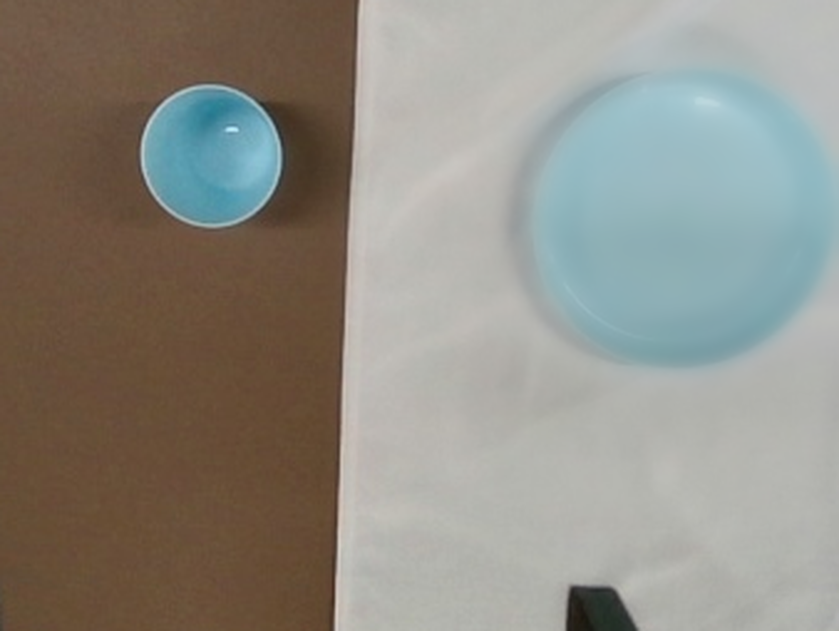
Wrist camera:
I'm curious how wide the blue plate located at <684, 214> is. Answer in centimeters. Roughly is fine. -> 19
